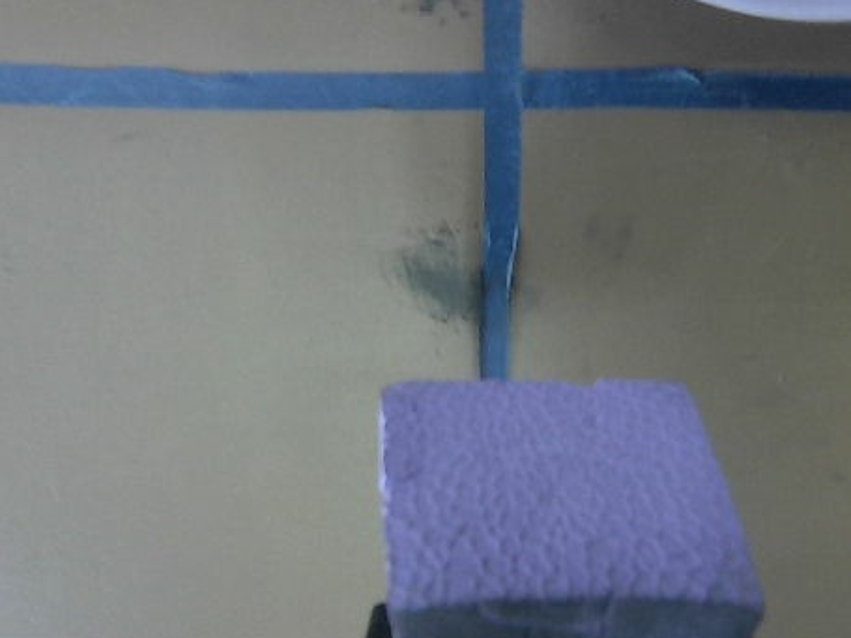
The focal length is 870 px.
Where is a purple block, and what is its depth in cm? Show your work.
Position in the image: (575, 588)
Edge pixels: (389, 583), (758, 583)
Apparent size = 758 - 389 = 369 px
True size ≈ 5.4 cm
Depth = focal length × true size / apparent size = 870 × 5.4 / 369 = 12.7 cm
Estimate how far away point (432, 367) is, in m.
0.269
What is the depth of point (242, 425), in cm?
27.9
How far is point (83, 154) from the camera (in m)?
0.242
